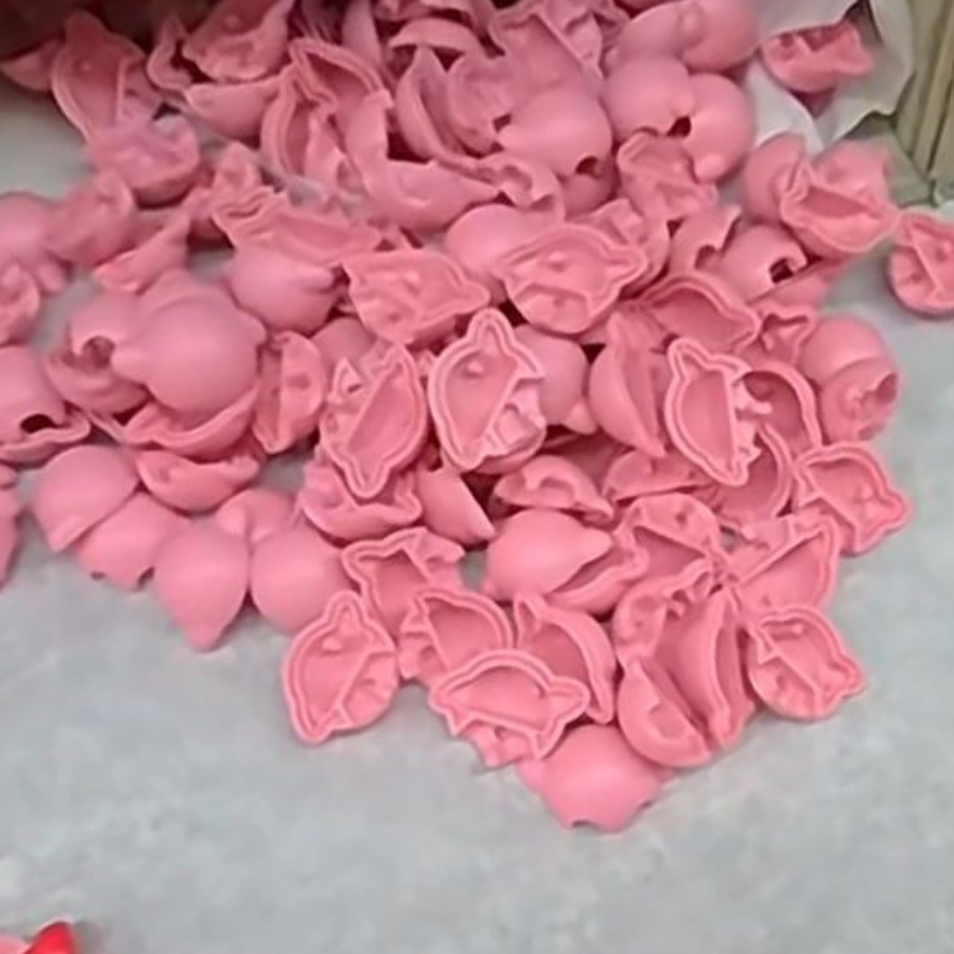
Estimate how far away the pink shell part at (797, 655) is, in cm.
33.8
